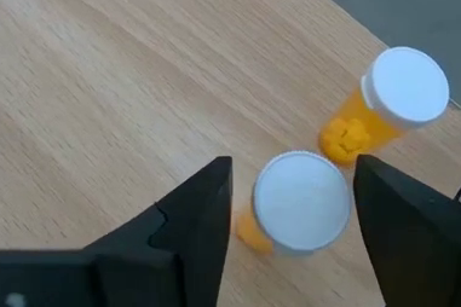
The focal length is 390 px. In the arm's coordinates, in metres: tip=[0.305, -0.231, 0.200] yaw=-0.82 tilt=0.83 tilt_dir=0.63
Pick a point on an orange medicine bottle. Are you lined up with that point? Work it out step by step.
Orange medicine bottle: at (396, 102)
Spot straight below the gripper: (295, 173)
Error right in the picture ≈ 0.032 m
Error up in the picture ≈ 0.023 m
Picture right, in the arm's axes = (cos(yaw), sin(yaw)) = (cos(-0.82), sin(-0.82)) = (0.682, -0.731)
Picture up, in the arm's axes = (-sin(yaw), cos(yaw)) = (0.731, 0.682)
Move = error right × picture right + error up × picture up = 0.032 × (0.682, -0.731) + 0.023 × (0.731, 0.682) = (0.039, -0.008) m
Goal = tip + move = (0.305, -0.231) + (0.039, -0.008) = (0.344, -0.239) m
Length of the move = √(0.039² + (-0.008)²) = 0.040 m
Lined up (within 0.02 m)? 0.040 ≥ 0.02, so no
